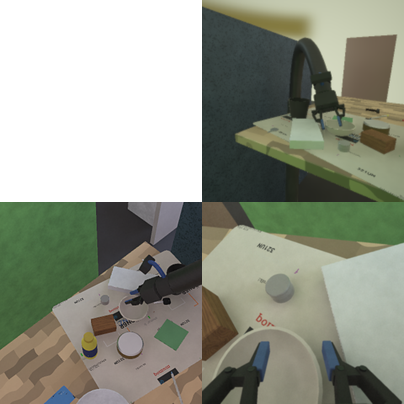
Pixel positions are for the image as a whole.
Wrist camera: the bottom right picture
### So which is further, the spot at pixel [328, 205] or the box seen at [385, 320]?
spot at pixel [328, 205]

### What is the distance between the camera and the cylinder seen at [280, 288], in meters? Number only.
0.188

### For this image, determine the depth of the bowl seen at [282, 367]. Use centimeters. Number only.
16.4

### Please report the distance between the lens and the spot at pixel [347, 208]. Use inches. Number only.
20.5

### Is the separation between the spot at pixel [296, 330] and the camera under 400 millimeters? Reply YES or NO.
YES

